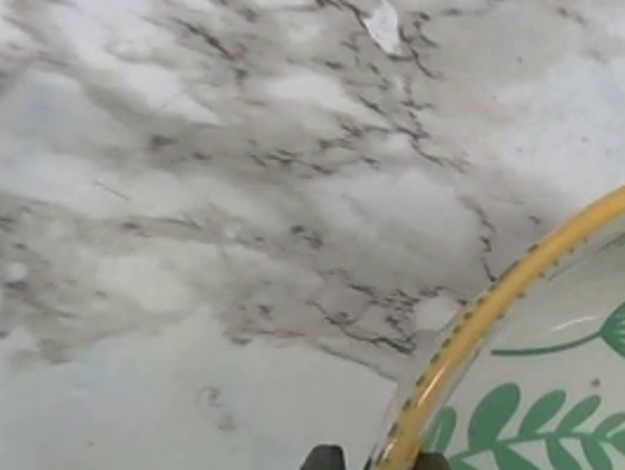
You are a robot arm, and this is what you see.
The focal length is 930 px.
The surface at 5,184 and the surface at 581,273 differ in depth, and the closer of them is the surface at 581,273.
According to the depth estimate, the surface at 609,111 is 23.1 cm from the camera.
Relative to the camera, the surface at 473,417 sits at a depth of 14.8 cm.
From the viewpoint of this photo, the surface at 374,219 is 23.3 cm away.
